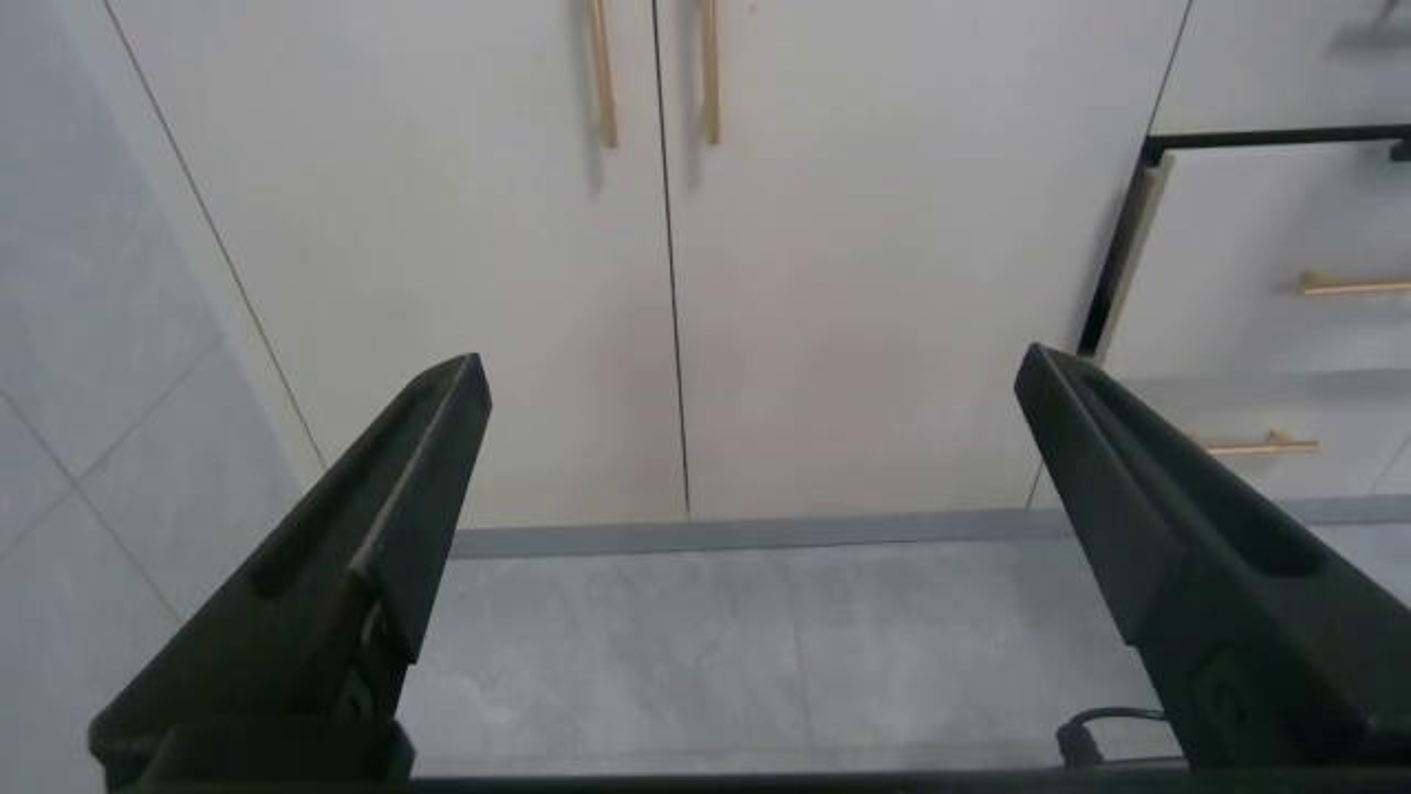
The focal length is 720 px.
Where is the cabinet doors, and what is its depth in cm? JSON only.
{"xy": [651, 199], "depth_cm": 59.6}
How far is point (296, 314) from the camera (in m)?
0.65
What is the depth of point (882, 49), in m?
0.53
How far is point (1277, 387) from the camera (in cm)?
75.4
